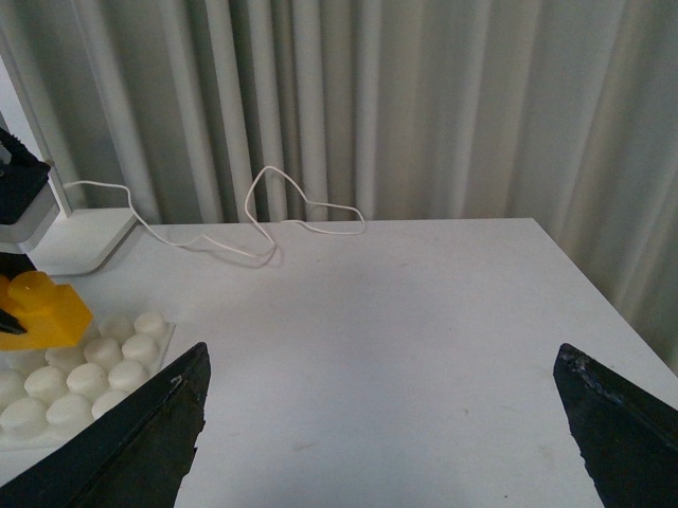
fingertips to the yellow block at (55, 318), forward component along the approach axis only?
6.0 inches
Left or right: where is the yellow block at (55, 318) relative to the jaws?
left
